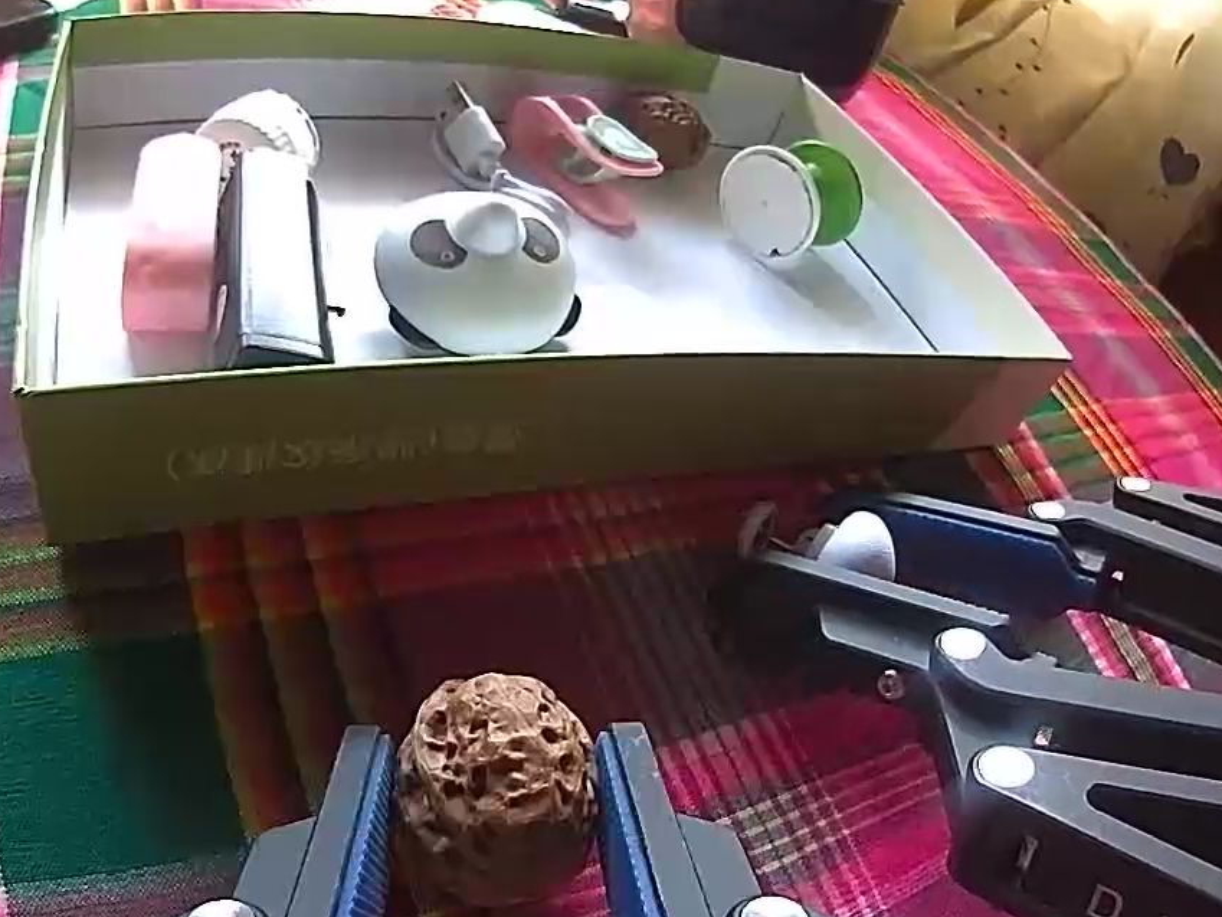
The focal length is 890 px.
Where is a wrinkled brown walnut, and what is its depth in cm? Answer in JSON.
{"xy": [494, 809], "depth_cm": 10.4}
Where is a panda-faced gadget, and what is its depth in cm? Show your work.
Location: (475, 267)
Endpoints: (374, 273), (575, 273)
Size in pixels = 575 - 374 = 201 px
Physical size: about 4.4 cm
Depth = focal length * physical size / size in pixels = 890 * 4.4 / 201 = 19.5 cm
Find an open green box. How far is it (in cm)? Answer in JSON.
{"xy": [491, 446], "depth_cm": 15.0}
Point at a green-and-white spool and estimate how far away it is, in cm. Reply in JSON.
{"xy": [795, 196], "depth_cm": 22.5}
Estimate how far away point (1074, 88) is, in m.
0.594
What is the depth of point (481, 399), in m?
0.139
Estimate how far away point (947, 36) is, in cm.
55.7
